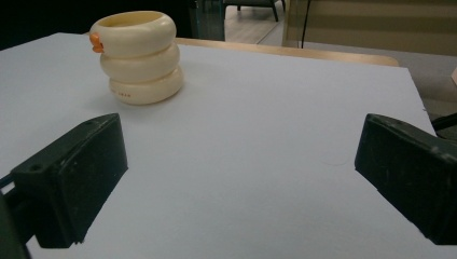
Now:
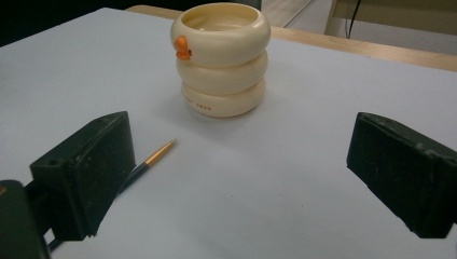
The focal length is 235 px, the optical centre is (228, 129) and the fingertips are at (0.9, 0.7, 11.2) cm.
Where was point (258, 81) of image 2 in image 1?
[171, 70]
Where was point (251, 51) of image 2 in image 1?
[159, 42]
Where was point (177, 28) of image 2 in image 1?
[93, 28]
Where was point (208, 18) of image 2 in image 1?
[128, 24]
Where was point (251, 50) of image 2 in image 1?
[159, 41]
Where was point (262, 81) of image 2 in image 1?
[176, 70]
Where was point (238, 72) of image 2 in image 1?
[150, 61]
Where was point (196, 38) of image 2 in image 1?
[109, 33]
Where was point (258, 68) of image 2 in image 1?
[169, 58]
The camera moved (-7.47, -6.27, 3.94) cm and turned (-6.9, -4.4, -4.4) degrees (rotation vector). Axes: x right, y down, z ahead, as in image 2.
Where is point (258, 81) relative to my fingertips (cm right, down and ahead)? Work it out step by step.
Same point in image 1: (171, 70)
Lens distortion: small
With the camera's turn undone = (171, 70) rotated by (6.9, 4.4, 4.4) degrees = (194, 36)
Disparity in x = 194 - 258 = -64 px
Pixels from centre = 194 - 228 = -34 px
Depth = (focal length · move right - pixels from centre · move ahead) / disparity = (235 · (-7.47) - (-34) · 3.94) / (-64) = (-1755.45 - (-133.96)) / (-64) = -1621.49 / (-64) = 25.3 cm
Right of the camera = (x - centre x) · depth / focal length = (258 - 228) · 25.3 / 235 = 3.2 cm
Down from the camera = (y - centre y) · depth / focal length = (81 - 129) · 25.3 / 235 = -5.2 cm
Offset = (right, down, depth) - fingertips = (3.2, -5.2, 25.3) - (0.9, 0.7, 11.2) = (2.3, -5.9, 14.1) cm
Between the fingers? no
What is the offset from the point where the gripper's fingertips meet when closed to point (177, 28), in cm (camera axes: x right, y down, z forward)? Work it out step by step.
Same point in image 1: (93, 28)
Lens distortion: small
With the camera's turn undone = (93, 28) rotated by (6.9, 4.4, 4.4) degrees = (118, -12)
Disparity in x = 118 - 177 = -59 px
Pixels from centre = 118 - 228 = -110 px
Depth = (focal length · move right - pixels from centre · move ahead) / disparity = (235 · (-7.47) - (-110) · 3.94) / (-59) = (-1755.45 - (-433.4)) / (-59) = -1322.05 / (-59) = 22.4 cm
Right of the camera = (x - centre x) · depth / focal length = (177 - 228) · 22.4 / 235 = -4.9 cm
Down from the camera = (y - centre y) · depth / focal length = (28 - 129) · 22.4 / 235 = -9.6 cm
Offset = (right, down, depth) - fingertips = (-4.9, -9.6, 22.4) - (0.9, 0.7, 11.2) = (-5.8, -10.3, 11.2) cm
Between the fingers? no
